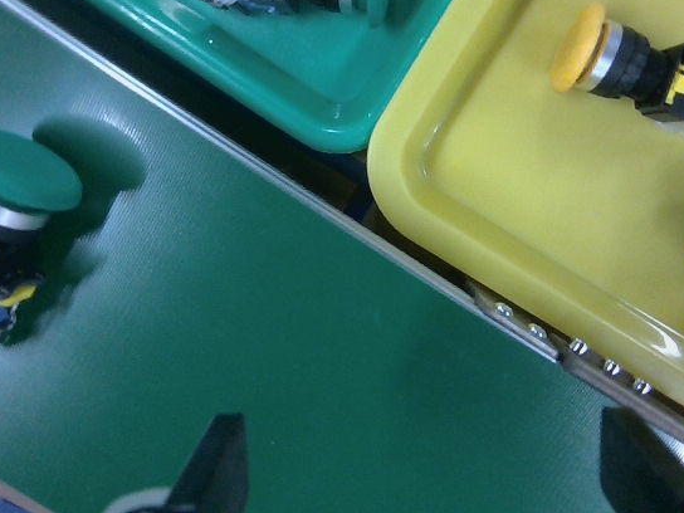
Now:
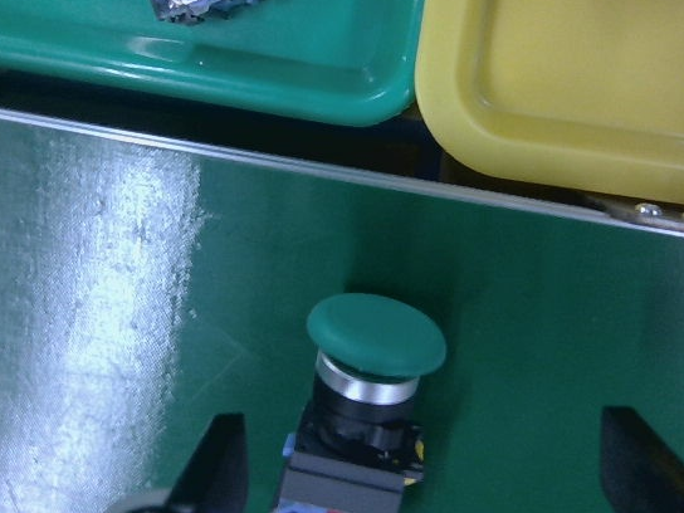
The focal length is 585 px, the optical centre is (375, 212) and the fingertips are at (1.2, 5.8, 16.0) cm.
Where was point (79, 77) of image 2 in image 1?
[104, 8]
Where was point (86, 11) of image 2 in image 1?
out of view
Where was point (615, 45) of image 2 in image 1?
[543, 174]
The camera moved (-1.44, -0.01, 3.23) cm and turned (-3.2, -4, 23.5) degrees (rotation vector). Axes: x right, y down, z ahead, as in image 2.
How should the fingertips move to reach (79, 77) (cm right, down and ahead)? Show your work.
Match in image 1: (104, 8)
Lens distortion: small
Corrected for the turn = (104, 8) rotated by (3.2, 4, -23.5) degrees = (84, 95)
Shift in y = 95 - 77 = 18 px
Pixels from centre = 95 - 212 = -117 px
Depth = (focal length × move down - pixels from centre × move ahead) / shift = (585 × (-0.01) - (-117) × 3.23) / 18 = (-5.85 - (-377.91)) / 18 = 372.06 / 18 = 20.7 cm
Right of the camera = (x - centre x) × depth / focal length = (79 - 375) × 20.7 / 585 = -10.5 cm
Down from the camera = (y - centre y) × depth / focal length = (77 - 212) × 20.7 / 585 = -4.8 cm
From the fingertips = (right, down, depth) - fingertips = (-10.5, -4.8, 20.7) - (1.2, 5.8, 16.0) = (-11.7, -10.6, 4.7) cm
If I closed now, would that point be between the fingertips? no
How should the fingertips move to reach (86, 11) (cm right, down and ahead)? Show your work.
Match in image 1: out of view, so can't triangulate
Depth ≈ 23.0 cm
Right of the camera = (x - centre x) × depth / focal length = (86 - 375) × 23.0 / 585 = -11.4 cm
Down from the camera = (y - centre y) × depth / focal length = (11 - 212) × 23.0 / 585 = -7.9 cm
From the fingertips = (right, down, depth) - fingertips = (-11.4, -7.9, 23.0) - (1.2, 5.8, 16.0) = (-12.6, -13.7, 7.0) cm
If I closed now, would that point be between the fingertips? no
